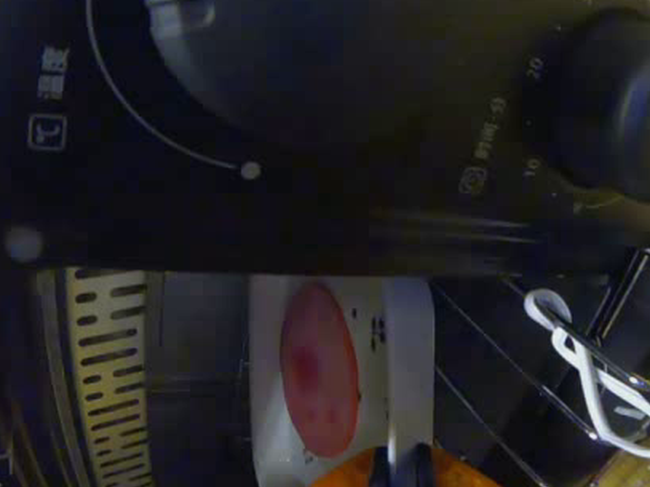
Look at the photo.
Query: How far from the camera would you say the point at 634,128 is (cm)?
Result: 6.9 cm, roughly.
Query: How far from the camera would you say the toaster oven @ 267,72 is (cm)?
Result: 5.9 cm, roughly.
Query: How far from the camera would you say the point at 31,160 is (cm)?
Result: 5.8 cm, roughly.
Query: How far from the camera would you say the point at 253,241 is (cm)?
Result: 7.4 cm, roughly.
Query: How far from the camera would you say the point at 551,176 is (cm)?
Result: 8.6 cm, roughly.
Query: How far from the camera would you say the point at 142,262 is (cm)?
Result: 7.1 cm, roughly.
